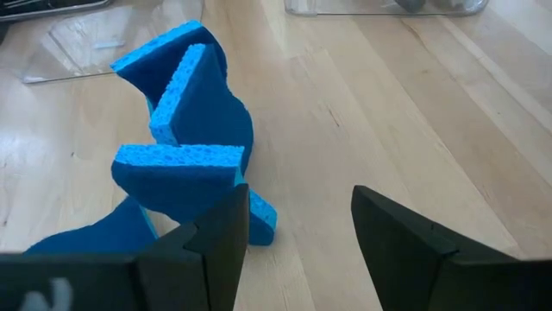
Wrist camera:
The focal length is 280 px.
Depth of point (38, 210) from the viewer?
0.246 m.
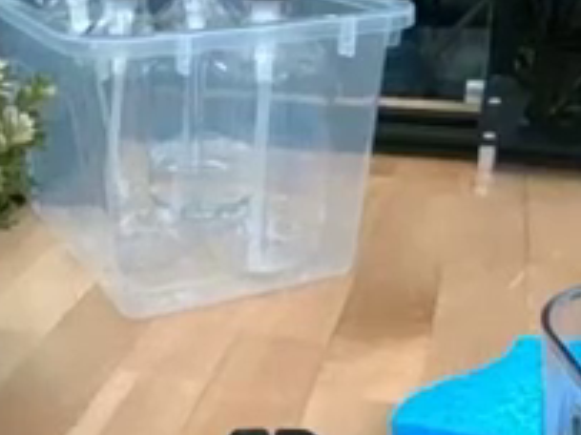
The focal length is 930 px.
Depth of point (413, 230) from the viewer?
0.621 m.
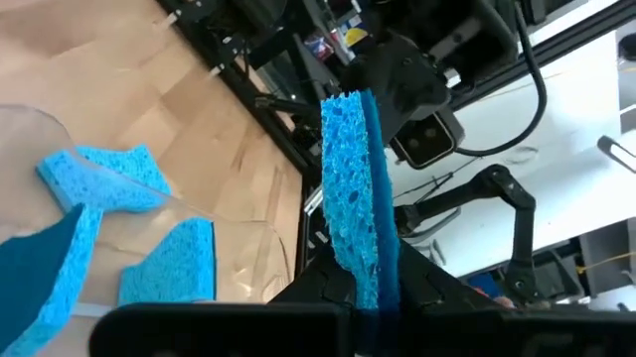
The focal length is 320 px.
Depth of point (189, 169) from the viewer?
0.436 m.
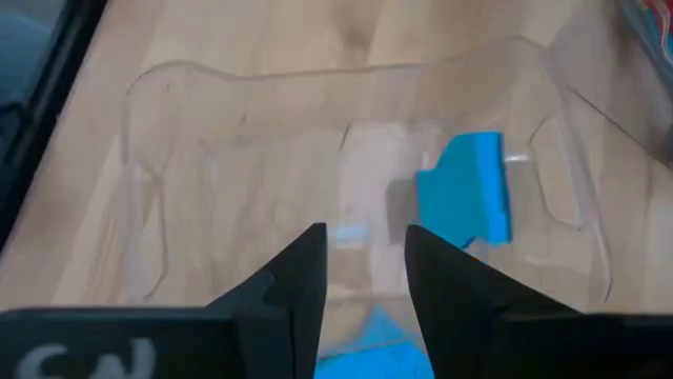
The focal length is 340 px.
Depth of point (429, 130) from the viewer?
0.307 m.
